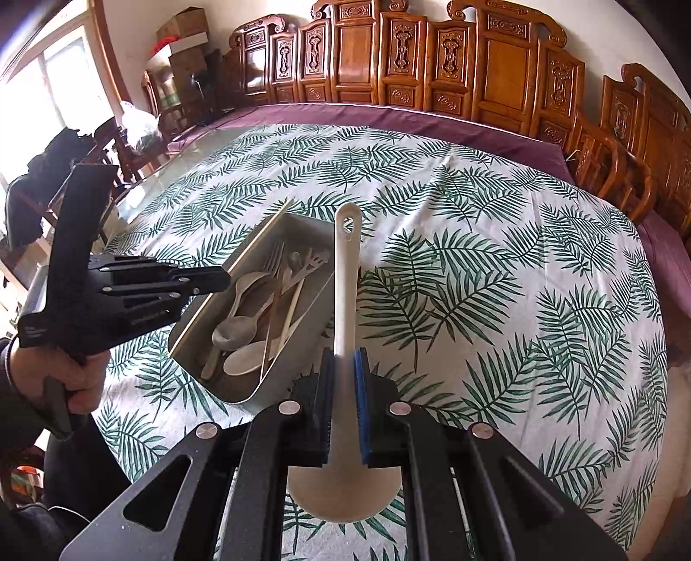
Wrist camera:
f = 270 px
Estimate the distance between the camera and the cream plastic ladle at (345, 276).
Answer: 135 mm
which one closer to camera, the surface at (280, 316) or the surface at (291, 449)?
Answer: the surface at (291, 449)
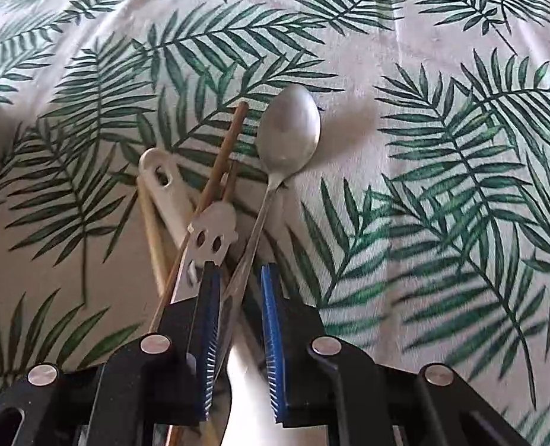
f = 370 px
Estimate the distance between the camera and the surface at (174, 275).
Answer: 143 mm
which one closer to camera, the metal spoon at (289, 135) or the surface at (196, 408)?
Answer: the surface at (196, 408)
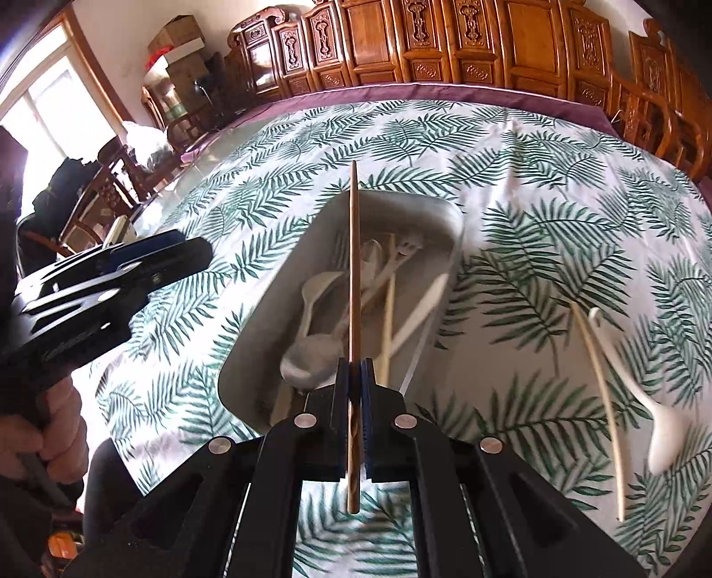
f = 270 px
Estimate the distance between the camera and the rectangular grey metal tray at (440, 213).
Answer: 207 mm
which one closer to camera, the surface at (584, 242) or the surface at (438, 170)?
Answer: the surface at (584, 242)
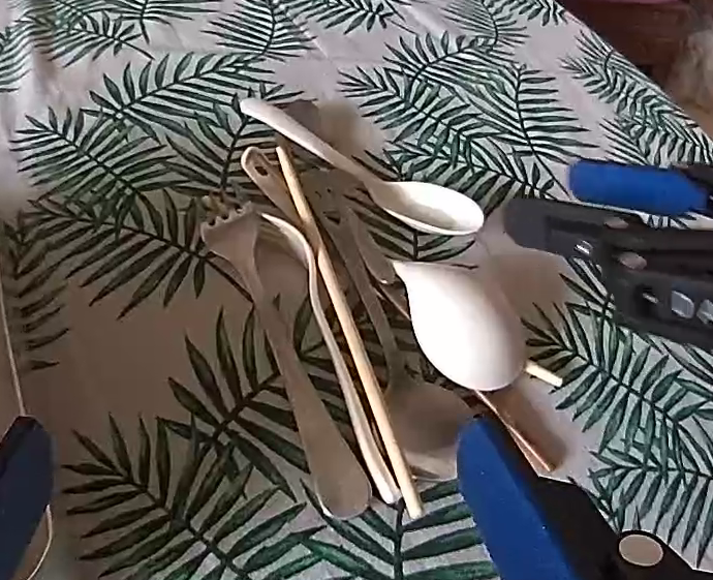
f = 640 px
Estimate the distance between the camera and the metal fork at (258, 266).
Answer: 294 mm
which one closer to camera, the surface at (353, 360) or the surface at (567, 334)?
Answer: the surface at (353, 360)
